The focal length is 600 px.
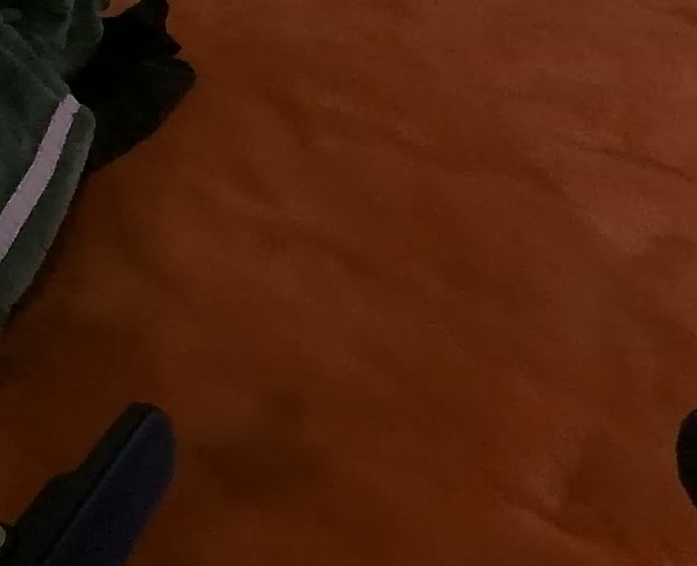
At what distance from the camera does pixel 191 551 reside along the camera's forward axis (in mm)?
320

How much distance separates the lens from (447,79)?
464 millimetres

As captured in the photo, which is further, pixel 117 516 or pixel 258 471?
pixel 258 471

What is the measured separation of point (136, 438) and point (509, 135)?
15.14 inches

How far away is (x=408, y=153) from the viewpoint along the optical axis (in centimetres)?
43.4

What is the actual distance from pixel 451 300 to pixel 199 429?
0.177 m

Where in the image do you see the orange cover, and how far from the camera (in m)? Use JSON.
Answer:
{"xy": [575, 159], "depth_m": 0.403}

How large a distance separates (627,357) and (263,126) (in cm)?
32.7

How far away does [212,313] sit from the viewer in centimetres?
39.9

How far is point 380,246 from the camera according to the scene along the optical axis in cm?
39.9

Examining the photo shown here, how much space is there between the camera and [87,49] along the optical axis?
1.447 feet

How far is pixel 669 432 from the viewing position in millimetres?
300

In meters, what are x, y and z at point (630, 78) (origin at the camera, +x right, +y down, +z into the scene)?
(0.227, -0.166, 0.431)

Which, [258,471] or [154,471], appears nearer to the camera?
[154,471]

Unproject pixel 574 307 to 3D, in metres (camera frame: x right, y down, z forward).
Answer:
(0.138, 0.016, 0.351)

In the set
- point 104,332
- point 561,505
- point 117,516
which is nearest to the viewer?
point 117,516

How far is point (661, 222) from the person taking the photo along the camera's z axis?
0.365 meters

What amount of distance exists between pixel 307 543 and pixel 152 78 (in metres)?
0.413
